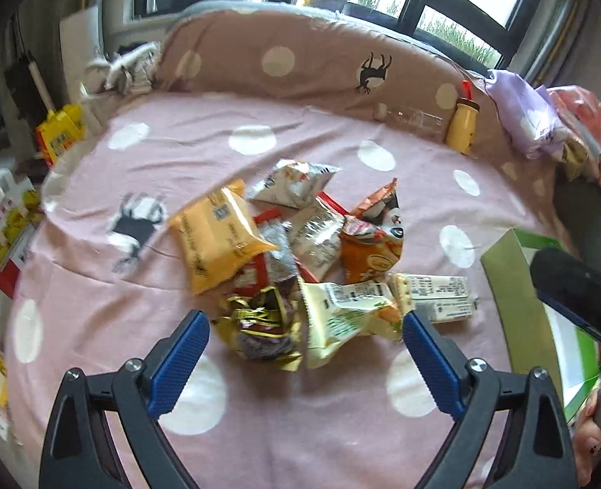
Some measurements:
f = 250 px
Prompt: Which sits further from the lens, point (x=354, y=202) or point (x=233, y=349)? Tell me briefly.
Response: Of point (x=233, y=349) and point (x=354, y=202), the one farther from the camera is point (x=354, y=202).

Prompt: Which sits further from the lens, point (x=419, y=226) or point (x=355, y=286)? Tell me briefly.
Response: Of point (x=355, y=286) and point (x=419, y=226), the one farther from the camera is point (x=419, y=226).

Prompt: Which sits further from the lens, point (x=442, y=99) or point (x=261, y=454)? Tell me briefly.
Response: Of point (x=261, y=454) and point (x=442, y=99), the one farther from the camera is point (x=442, y=99).

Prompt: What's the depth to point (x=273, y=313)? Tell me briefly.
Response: Along the camera's viewing axis, point (x=273, y=313) is 0.163 metres out.

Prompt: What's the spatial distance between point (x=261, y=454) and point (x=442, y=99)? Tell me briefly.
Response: Measured in 3D, the distance from point (x=261, y=454) to point (x=442, y=99) is 0.694 metres.

